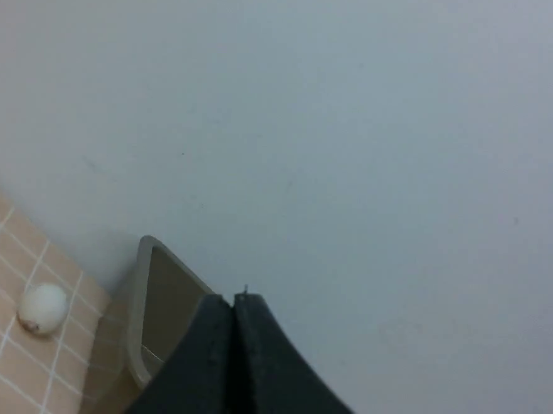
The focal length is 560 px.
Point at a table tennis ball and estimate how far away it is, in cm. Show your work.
Pixel: (42, 306)
Opposite edges: (35, 333), (51, 284)
Size in the image = √((51 − 35)² + (333 − 284)²) = 52 px
Actual size ≈ 4.1 cm
Depth = focal length × actual size ÷ size in the image = 560 × 4.1 ÷ 52 = 44.2 cm
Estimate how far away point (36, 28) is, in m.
0.525
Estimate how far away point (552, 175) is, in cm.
59.1
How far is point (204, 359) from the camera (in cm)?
8.8
